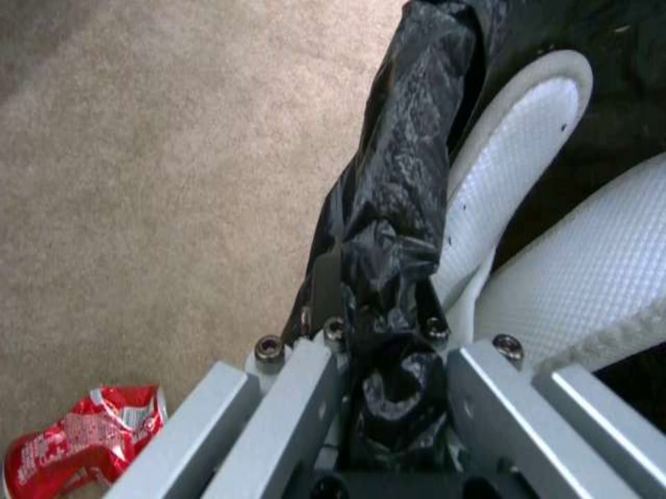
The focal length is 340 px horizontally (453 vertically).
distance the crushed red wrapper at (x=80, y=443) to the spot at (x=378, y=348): 33.4 centimetres.
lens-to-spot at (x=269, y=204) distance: 51.7 centimetres.
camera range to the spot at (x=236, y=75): 59.7 centimetres.
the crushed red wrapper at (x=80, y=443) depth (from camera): 30.1 centimetres.
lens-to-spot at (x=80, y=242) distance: 42.3 centimetres.
